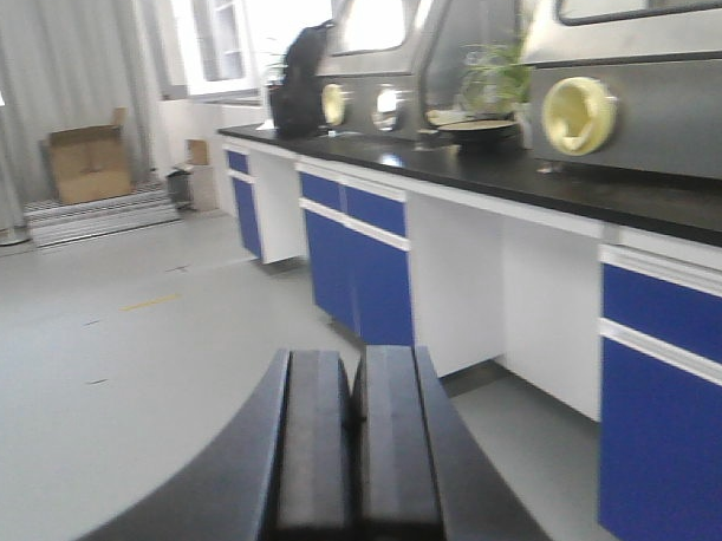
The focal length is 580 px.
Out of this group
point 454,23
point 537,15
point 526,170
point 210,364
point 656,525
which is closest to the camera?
point 656,525

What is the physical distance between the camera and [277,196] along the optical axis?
115.95 inches

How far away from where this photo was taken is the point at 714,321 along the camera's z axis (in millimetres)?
891

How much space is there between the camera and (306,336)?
2367mm

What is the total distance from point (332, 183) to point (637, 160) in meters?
1.107

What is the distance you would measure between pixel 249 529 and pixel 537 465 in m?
1.619

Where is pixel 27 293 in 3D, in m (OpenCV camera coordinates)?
(-1.810, 0.124, 3.171)

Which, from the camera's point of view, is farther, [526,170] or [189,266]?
[189,266]

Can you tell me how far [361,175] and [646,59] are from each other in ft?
3.002

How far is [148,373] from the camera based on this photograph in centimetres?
218.5

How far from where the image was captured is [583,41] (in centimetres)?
111.8

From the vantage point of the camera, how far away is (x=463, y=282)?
1.767m

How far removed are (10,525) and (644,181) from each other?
1.684 meters

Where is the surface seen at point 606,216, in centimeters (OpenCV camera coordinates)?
(41.5, -9.2, 99.4)

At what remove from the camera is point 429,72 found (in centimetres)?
178.5

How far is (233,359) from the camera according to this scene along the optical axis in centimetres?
223.1

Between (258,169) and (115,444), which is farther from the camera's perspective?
(258,169)

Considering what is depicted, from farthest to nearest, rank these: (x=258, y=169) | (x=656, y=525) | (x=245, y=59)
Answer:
1. (x=245, y=59)
2. (x=258, y=169)
3. (x=656, y=525)

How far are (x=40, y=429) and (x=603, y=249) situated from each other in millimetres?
1774

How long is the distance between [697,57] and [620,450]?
709 millimetres

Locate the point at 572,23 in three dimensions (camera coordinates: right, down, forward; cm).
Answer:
(41.9, -49.1, 114.6)

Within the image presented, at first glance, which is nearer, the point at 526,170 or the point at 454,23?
the point at 526,170

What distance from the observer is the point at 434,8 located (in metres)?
1.652
